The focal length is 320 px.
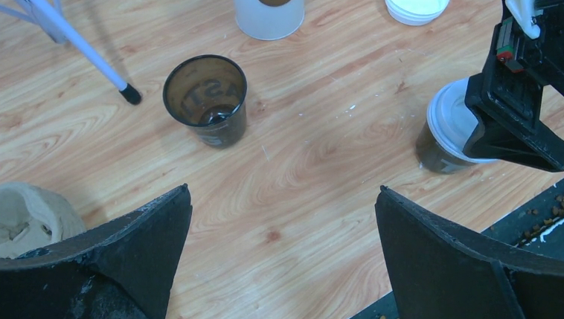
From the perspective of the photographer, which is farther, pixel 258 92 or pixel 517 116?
pixel 258 92

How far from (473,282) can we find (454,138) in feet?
0.86

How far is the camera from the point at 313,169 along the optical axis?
401mm

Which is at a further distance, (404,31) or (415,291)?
(404,31)

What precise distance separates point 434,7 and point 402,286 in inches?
18.92

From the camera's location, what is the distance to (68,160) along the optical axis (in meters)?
0.42

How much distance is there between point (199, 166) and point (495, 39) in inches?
12.94

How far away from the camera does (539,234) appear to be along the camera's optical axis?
363 mm

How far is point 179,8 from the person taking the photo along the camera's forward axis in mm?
505

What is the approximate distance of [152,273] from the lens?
4.18 inches

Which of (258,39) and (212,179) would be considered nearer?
(212,179)

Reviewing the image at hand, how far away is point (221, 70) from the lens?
37.1 cm

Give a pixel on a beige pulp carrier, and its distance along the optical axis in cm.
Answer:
(10,212), 33.0 cm

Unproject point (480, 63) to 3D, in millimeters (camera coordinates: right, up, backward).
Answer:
(281, 136, -447)

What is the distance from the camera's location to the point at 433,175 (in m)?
0.39

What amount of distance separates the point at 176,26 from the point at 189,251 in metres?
0.34

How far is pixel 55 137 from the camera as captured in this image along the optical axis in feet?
1.42

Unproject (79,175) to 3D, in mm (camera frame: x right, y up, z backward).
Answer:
(-258, -21, -411)
